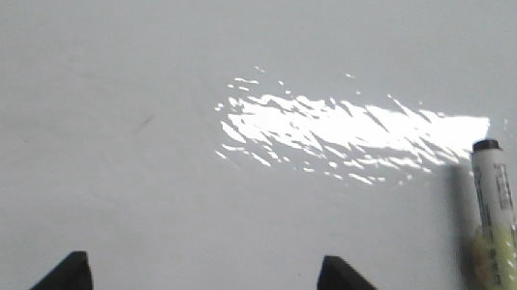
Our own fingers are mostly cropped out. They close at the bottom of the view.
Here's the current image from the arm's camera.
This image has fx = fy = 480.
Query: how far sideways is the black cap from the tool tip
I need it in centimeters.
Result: Right 15.5 cm.
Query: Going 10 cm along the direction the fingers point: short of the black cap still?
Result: Yes.
